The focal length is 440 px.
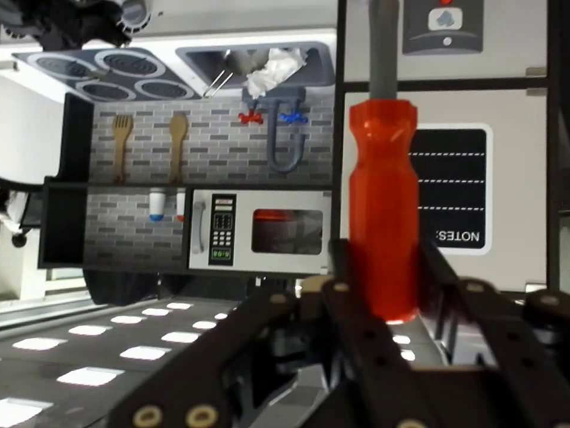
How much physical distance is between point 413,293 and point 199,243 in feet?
2.414

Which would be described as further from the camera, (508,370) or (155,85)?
(155,85)

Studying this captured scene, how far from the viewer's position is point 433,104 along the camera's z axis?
62.3 cm

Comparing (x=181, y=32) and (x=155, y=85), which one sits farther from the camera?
(x=155, y=85)

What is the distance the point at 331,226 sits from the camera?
2.140 ft

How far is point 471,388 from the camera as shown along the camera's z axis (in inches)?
3.45

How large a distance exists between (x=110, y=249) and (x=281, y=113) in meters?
0.497

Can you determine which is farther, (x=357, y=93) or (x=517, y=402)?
(x=357, y=93)

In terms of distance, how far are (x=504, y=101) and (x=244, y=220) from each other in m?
0.487

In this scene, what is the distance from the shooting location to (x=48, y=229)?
94.8 centimetres

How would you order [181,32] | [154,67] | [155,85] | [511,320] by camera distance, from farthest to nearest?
[155,85]
[154,67]
[181,32]
[511,320]

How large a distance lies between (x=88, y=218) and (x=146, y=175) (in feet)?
0.543

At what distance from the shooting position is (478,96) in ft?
2.000

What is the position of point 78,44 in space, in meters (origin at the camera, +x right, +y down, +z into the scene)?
(-0.242, -0.199, 0.524)

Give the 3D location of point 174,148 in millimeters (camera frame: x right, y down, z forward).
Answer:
(-253, -150, 1019)

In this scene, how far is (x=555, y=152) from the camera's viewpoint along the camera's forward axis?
0.580m

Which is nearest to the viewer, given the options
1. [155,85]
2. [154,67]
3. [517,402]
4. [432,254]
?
[517,402]

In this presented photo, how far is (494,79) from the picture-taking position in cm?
60.6

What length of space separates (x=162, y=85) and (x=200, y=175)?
0.680 feet

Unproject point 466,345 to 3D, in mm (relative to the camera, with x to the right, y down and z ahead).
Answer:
(48, 35, 113)

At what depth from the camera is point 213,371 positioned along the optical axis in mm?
92

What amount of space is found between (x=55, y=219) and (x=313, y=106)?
23.71 inches

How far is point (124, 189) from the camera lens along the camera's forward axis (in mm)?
957
